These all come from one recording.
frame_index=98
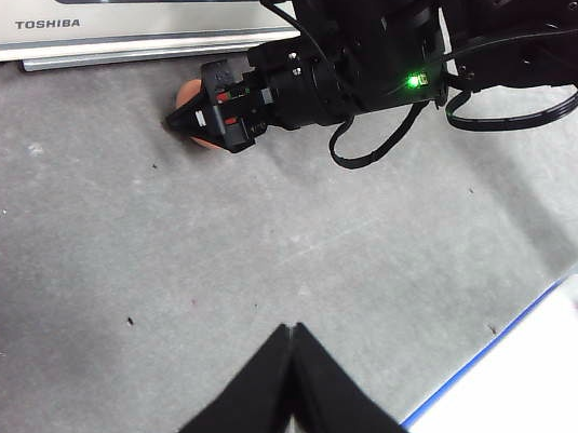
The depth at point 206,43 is 425 mm.
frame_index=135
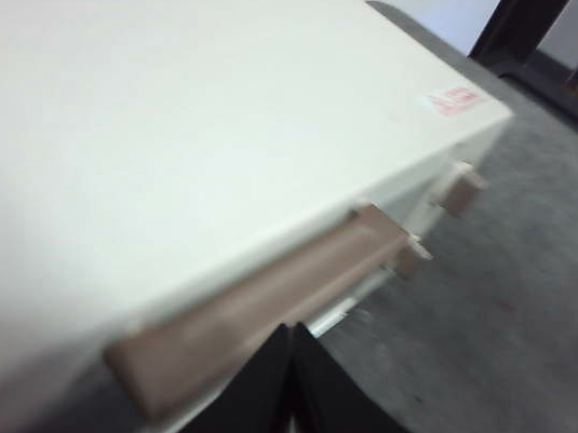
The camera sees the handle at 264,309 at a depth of 174 mm.
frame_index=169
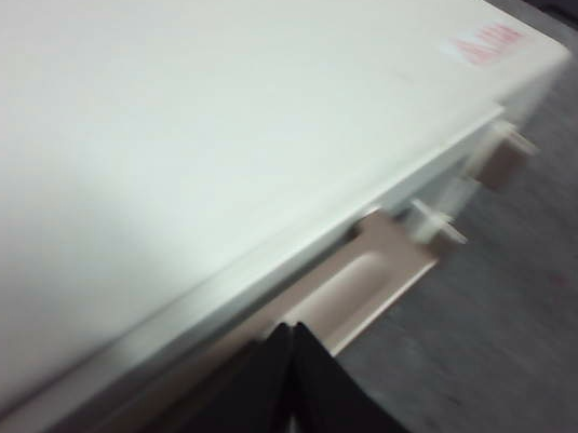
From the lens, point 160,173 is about 135 mm away.
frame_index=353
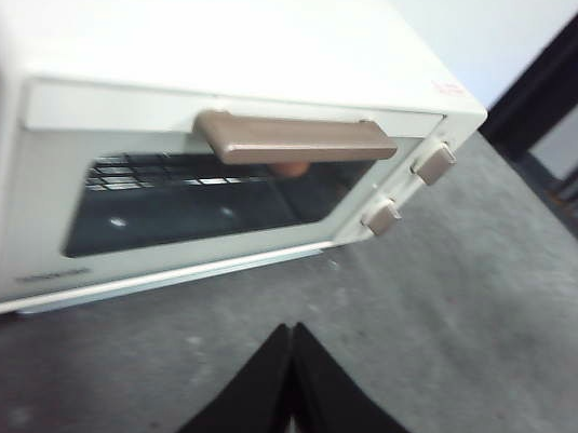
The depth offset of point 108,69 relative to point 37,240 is -63 mm.
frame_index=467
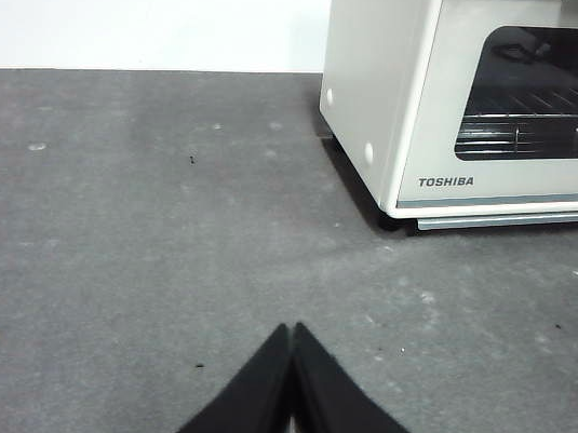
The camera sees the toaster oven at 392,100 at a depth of 322 mm.
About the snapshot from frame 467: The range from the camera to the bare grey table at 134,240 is 351 mm.
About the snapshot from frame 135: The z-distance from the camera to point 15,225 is 154 mm.
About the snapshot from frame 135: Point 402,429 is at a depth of 73 mm.
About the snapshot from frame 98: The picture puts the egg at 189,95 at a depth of 386 mm.
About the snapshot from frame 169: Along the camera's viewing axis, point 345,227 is 143 mm out.
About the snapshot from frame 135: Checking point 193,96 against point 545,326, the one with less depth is point 193,96.
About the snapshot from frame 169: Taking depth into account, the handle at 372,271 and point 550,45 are 153 mm apart.
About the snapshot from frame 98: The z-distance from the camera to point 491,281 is 484 mm.
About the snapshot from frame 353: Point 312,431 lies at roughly 89 mm from the camera.
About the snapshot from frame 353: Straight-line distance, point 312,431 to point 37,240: 217 mm.
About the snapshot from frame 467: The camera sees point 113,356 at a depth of 264 mm.
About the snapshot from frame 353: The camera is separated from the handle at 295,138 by 255 mm.
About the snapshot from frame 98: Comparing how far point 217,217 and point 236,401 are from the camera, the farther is point 217,217.
